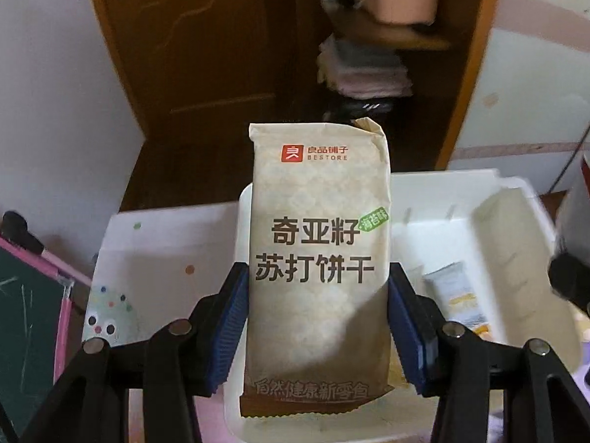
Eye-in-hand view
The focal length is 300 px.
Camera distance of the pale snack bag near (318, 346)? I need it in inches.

Depth: 4.0 inches.

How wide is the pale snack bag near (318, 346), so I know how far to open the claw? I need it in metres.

Best guess: 0.052 metres.

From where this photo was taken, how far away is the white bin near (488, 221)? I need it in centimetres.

Around 34.4 centimetres.

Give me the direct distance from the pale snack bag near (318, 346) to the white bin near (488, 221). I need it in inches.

Close to 13.1 inches.

